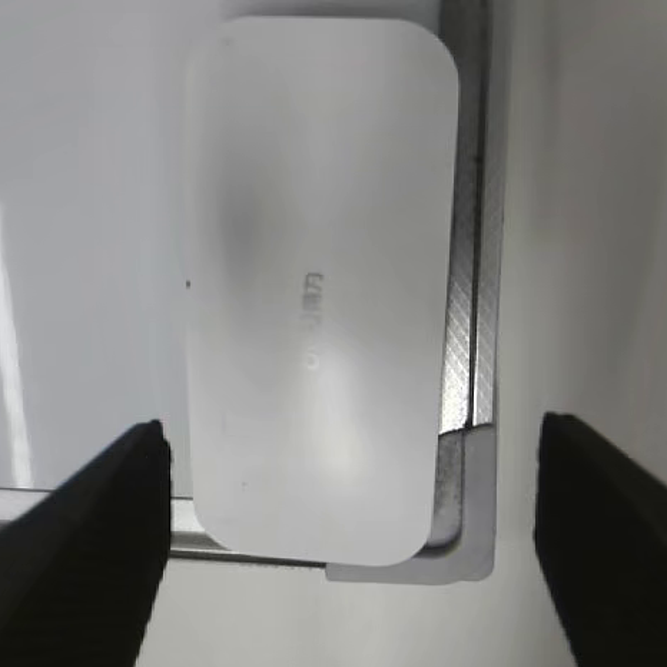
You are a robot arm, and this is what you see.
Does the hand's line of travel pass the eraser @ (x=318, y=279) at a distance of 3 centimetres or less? yes
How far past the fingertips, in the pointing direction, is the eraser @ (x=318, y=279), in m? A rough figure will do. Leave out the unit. 0.06
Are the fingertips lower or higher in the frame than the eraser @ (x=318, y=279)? lower
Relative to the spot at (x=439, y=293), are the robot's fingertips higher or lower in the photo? lower
